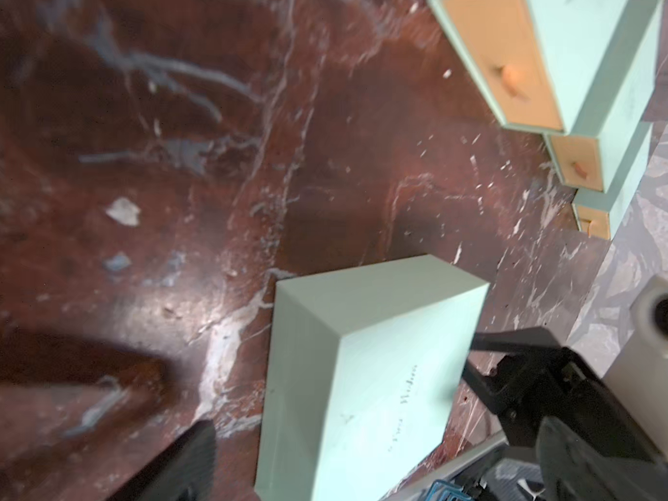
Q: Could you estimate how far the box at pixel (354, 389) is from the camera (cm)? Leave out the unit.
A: 10.2
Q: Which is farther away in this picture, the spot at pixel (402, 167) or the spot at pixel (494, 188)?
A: spot at pixel (494, 188)
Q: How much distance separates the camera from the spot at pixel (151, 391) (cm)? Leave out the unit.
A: 10.2
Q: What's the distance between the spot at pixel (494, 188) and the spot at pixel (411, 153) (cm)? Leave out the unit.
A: 8.8
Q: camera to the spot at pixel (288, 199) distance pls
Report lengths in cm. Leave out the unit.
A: 10.7
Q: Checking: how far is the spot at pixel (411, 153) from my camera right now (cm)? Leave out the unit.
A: 13.6
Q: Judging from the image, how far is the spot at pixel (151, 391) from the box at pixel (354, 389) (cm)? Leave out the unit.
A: 5.9
